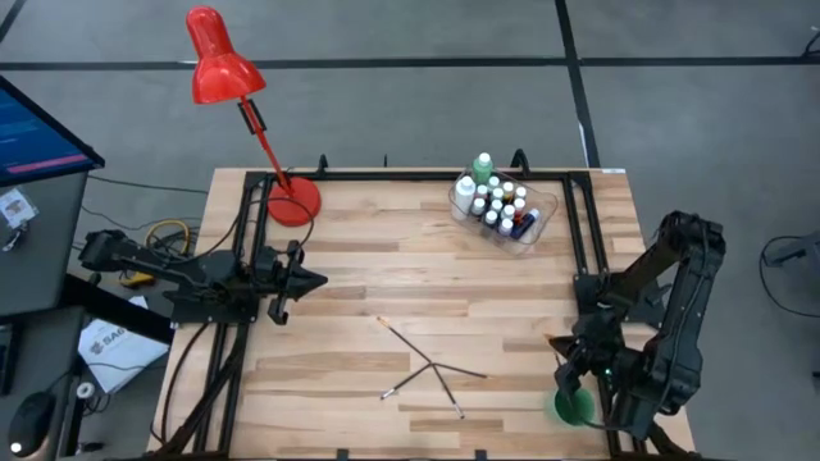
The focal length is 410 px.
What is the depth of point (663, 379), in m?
0.563
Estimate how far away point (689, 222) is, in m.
0.671
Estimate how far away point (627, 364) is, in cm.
65.0
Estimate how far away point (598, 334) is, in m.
0.682
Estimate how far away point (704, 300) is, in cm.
59.1
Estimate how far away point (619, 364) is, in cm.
66.0
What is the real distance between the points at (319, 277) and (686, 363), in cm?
63.5
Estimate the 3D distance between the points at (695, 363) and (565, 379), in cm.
18.8
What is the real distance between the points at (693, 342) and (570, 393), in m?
0.206
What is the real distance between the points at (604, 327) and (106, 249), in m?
0.985
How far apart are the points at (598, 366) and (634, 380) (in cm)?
9.6
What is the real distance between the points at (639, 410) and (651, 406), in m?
0.018
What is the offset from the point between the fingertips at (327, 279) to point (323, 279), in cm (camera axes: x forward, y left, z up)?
-0.6, 0.7, 0.1
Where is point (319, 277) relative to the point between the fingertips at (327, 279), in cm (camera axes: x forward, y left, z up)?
-0.3, 1.5, 0.6
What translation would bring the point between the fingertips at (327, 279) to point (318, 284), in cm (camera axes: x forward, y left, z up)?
0.0, 1.8, -1.0
